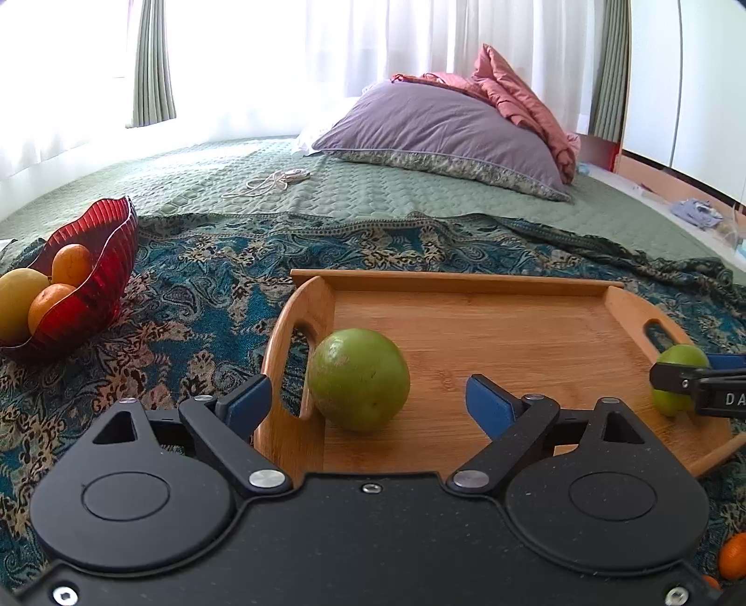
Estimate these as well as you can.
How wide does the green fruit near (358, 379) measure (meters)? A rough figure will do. 0.06 m.
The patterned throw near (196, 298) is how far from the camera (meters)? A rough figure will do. 0.30 m.
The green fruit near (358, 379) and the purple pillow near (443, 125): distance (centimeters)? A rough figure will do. 82 cm.
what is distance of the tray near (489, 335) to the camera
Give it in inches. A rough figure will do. 11 in.
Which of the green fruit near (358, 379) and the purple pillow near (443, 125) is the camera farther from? The purple pillow.
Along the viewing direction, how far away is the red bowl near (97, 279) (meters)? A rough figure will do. 0.22 m.
